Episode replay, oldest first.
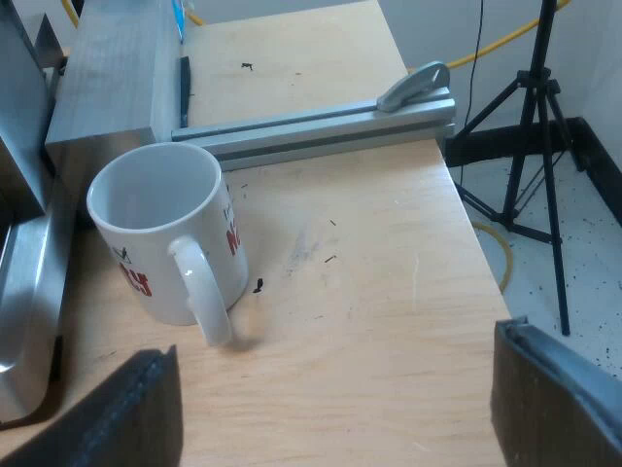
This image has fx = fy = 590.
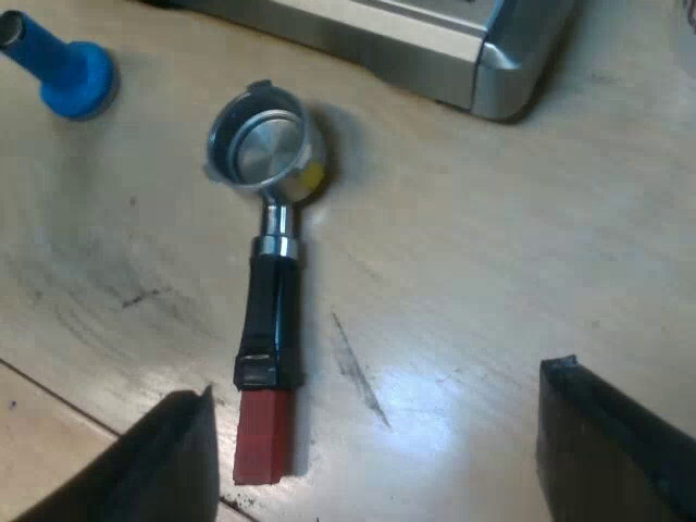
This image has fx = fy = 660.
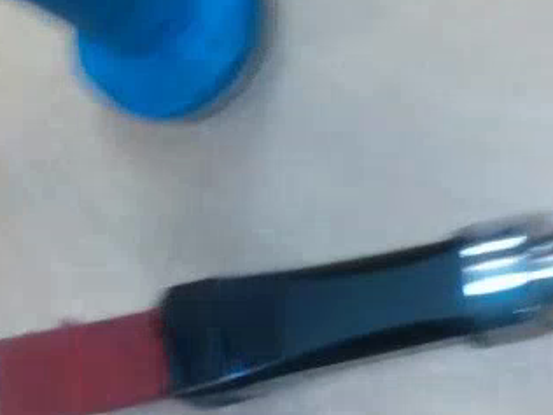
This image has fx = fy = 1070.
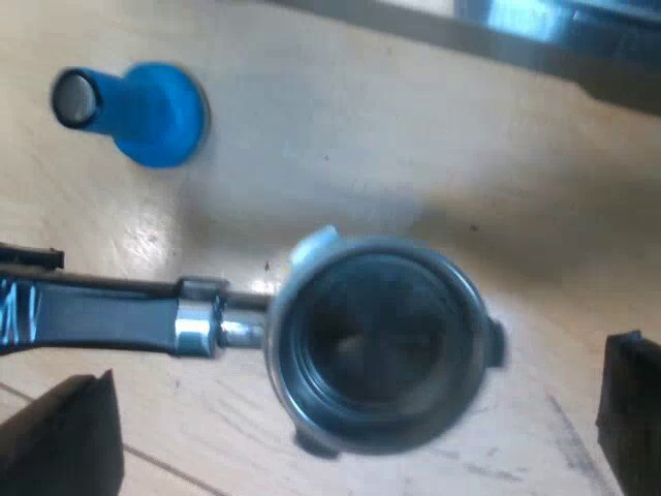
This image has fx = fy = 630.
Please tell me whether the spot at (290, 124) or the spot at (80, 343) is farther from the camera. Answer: The spot at (290, 124).
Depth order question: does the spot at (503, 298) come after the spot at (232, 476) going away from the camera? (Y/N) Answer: N.
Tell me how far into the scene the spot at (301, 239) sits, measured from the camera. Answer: Around 12.2 inches.
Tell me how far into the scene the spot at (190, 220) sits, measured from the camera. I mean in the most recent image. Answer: Around 12.7 inches.
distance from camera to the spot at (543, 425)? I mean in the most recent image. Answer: Around 11.4 inches.
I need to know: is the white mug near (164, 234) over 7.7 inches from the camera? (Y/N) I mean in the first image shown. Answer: Y.
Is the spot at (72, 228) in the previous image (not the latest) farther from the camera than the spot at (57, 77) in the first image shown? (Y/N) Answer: N.
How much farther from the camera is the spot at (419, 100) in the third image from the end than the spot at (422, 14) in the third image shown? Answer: 5.1 inches.
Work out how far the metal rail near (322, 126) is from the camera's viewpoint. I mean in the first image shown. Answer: Around 19.3 inches.
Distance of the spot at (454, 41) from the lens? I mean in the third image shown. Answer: Around 9.5 inches.
